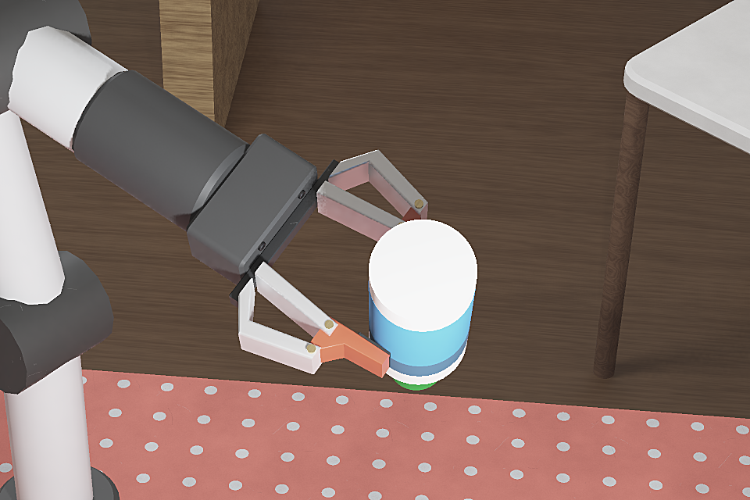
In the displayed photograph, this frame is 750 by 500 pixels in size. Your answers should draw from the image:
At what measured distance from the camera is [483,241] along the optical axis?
8.788ft

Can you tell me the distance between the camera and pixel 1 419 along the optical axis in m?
1.414

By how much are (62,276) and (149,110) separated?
0.266 meters

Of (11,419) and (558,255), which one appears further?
(558,255)

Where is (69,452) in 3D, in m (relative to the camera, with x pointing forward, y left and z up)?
(1.245, 0.202, -0.134)

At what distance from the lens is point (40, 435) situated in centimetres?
122.7

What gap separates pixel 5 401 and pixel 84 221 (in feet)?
4.854

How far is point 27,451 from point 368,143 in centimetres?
167.7

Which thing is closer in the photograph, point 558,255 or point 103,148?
point 103,148

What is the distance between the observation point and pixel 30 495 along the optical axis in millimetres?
1263

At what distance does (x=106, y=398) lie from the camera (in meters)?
1.436

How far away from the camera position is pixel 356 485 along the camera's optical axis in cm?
136.7

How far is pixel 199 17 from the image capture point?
8.784 ft

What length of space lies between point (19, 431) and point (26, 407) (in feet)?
0.083

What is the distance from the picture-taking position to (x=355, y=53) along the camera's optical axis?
10.125ft

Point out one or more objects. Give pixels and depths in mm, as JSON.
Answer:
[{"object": "bottle", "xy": [421, 300], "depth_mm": 865}]

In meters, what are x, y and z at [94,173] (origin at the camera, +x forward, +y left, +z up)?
(2.791, 0.415, 0.113)

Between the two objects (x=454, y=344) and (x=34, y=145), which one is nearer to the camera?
(x=454, y=344)
